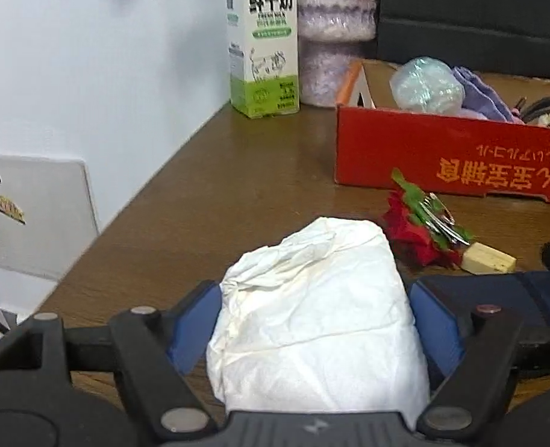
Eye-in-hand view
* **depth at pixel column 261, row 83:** 53.6 cm
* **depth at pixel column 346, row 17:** 51.4 cm
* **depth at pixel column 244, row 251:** 30.3 cm
